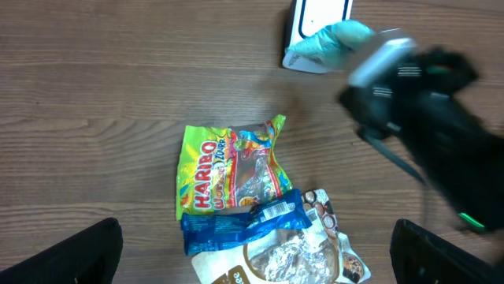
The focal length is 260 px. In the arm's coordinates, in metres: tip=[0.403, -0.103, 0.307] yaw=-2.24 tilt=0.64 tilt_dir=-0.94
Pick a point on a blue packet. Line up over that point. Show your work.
Blue packet: at (214, 232)
Where the gripper would land: (212, 196)
Error right in the image ≈ 0.003 m
Error up in the image ≈ -0.050 m
Image right, in the arm's axes = (cos(yaw), sin(yaw)) = (cos(-2.24), sin(-2.24)) = (-0.620, -0.784)
Image up, in the arm's axes = (-sin(yaw), cos(yaw)) = (0.784, -0.620)
Move = error right × image right + error up × image up = 0.003 × (-0.620, -0.784) + (-0.050) × (0.784, -0.620) = (-0.041, 0.029) m
Target = tip + move = (0.403, -0.103) + (-0.041, 0.029) = (0.362, -0.074) m
Distance to move = √((-0.041)² + 0.029²) = 0.050 m
Lined up to begin with (within 0.02 m)? 0.050 ≥ 0.02, so no
